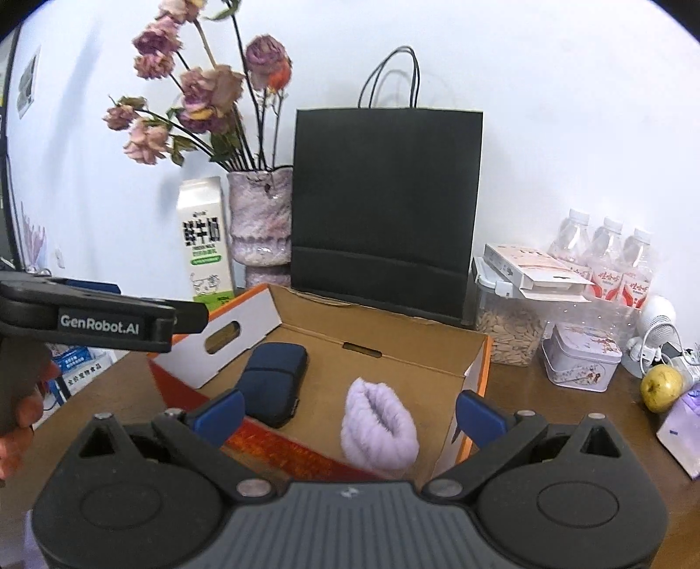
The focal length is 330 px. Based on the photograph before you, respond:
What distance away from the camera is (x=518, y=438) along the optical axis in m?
0.073

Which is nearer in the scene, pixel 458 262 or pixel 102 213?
pixel 458 262

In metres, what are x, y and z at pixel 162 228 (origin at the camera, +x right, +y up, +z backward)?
(-0.468, 0.217, -0.688)

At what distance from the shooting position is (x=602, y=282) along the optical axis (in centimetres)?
36.5

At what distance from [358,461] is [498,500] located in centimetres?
22.2

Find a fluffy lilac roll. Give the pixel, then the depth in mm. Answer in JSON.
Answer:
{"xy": [379, 427], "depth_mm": 253}

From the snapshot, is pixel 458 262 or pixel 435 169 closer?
pixel 435 169

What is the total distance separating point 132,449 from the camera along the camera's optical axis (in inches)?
2.34

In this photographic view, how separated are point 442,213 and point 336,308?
184mm

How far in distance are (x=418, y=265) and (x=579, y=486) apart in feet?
1.211

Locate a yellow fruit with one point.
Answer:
(661,388)

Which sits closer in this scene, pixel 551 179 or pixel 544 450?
pixel 544 450

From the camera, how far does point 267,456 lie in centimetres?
25.7

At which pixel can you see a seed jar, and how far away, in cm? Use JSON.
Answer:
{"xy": [508, 328], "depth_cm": 39.2}

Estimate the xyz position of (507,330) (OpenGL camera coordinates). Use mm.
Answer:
(206, -19, -394)

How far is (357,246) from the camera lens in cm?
42.5

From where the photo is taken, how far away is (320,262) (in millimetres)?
453

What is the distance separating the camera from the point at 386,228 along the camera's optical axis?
1.309 feet

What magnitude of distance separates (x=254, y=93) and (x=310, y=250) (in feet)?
0.770

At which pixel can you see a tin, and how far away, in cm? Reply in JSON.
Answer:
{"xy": [580, 361], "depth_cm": 34.7}

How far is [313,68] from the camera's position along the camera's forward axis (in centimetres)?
41.9
